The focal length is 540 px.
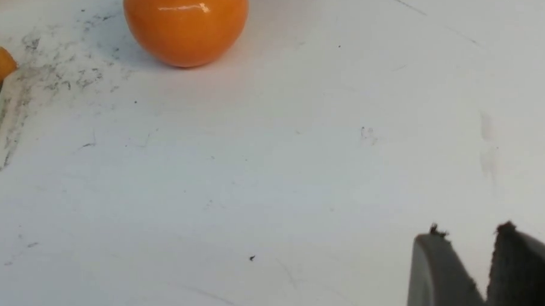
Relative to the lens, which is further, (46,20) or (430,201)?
(46,20)

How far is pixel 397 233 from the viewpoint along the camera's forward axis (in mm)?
266

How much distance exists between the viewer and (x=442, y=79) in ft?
1.158

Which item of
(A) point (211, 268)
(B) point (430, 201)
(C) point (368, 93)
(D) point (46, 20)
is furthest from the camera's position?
(D) point (46, 20)

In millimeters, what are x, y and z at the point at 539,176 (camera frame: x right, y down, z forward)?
(139, 12, 291)

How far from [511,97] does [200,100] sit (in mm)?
191

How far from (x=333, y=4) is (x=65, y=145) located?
0.752 ft

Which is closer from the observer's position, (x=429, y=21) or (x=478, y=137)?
(x=478, y=137)

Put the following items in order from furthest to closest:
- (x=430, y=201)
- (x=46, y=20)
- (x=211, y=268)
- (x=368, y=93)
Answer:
1. (x=46, y=20)
2. (x=368, y=93)
3. (x=430, y=201)
4. (x=211, y=268)

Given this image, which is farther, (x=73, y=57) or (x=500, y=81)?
(x=73, y=57)

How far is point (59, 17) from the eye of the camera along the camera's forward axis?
42.2 centimetres

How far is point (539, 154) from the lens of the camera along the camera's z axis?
30.2 centimetres

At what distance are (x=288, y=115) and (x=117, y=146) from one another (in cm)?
10.3

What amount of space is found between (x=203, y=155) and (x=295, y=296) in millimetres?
103

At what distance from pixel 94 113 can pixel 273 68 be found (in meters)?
0.120

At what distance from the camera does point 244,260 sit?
10.17 inches

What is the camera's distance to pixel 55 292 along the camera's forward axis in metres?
0.248

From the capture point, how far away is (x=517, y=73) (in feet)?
1.160

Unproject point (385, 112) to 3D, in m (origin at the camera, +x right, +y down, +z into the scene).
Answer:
(0.068, -0.024, 0.331)

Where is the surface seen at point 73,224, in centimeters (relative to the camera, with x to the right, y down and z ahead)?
(-10.1, 3.6, 27.6)

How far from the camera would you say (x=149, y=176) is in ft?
0.979

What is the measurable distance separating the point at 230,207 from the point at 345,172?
65 mm

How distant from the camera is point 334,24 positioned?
404 millimetres
